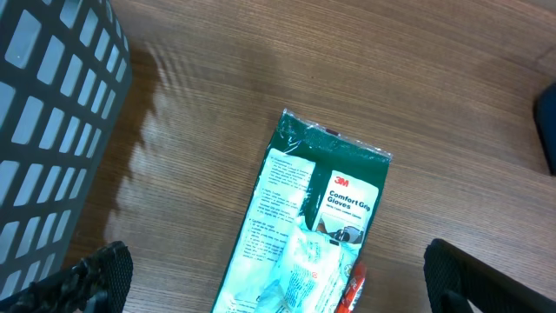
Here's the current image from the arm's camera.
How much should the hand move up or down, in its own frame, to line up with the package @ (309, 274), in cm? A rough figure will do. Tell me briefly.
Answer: Approximately 14 centimetres down.
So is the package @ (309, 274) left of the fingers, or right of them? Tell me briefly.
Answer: Right.
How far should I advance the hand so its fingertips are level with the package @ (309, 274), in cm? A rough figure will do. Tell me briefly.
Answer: 11 centimetres from the fingertips.
